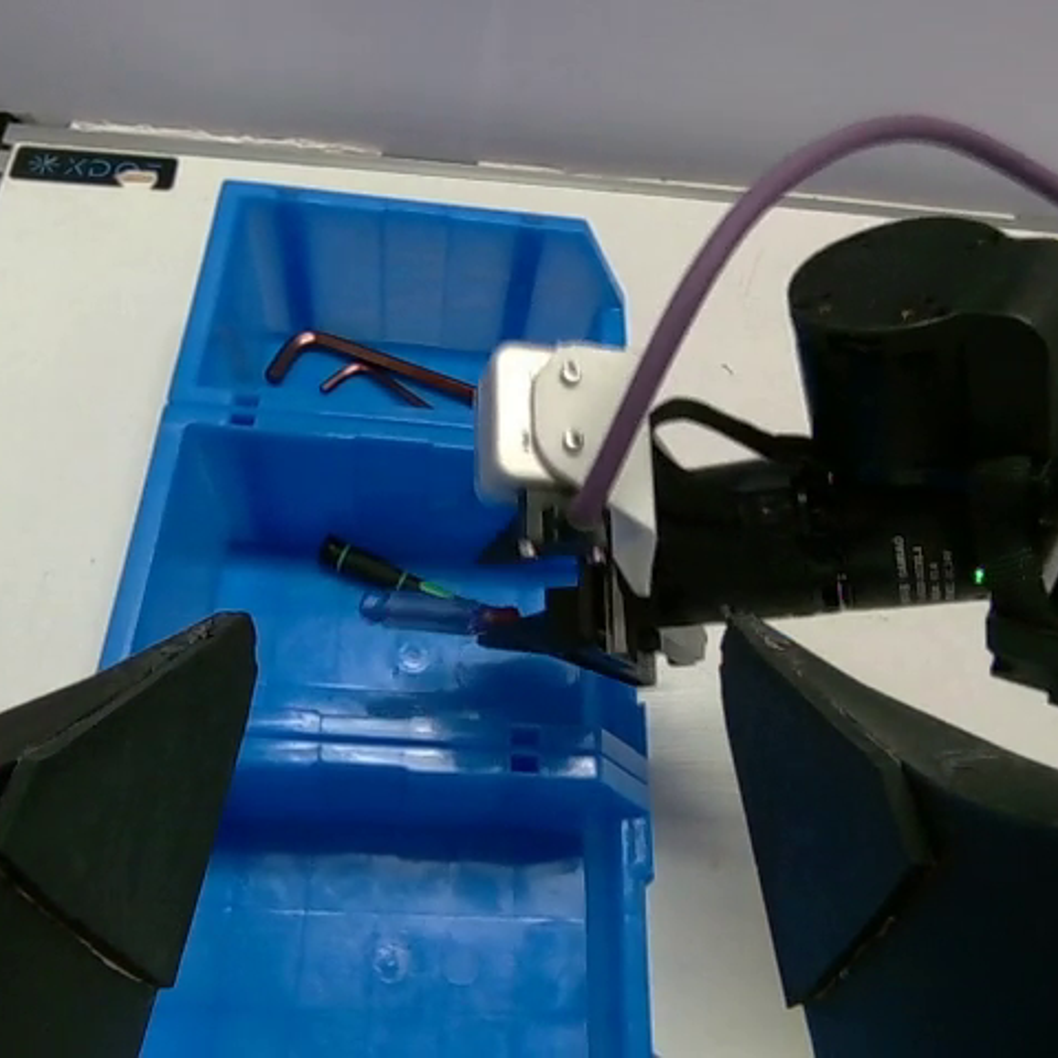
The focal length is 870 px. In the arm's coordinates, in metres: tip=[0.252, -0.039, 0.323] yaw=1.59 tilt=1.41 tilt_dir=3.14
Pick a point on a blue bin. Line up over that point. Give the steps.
Blue bin: pixel (430, 871)
Where the gripper would land: (403, 889)
Error right in the image ~ 0.013 m
Error up in the image ~ 0.008 m
Image right, in the arm's axes = (cos(yaw), sin(yaw)) = (cos(1.59), sin(1.59)) = (-0.019, 1.000)
Image up, in the arm's axes = (-sin(yaw), cos(yaw)) = (-1.000, -0.019)
Move = error right * image right + error up * image up = 0.013 * (-0.019, 1.000) + 0.008 * (-1.000, -0.019) = (-0.008, 0.013) m
Target = tip + move = (0.252, -0.039) + (-0.008, 0.013) = (0.244, -0.026) m
Distance to move = sqrt((-0.008)**2 + 0.013**2) = 0.015 m
Lined up before moving (within 0.02 m)? 0.015 < 0.02, so yes
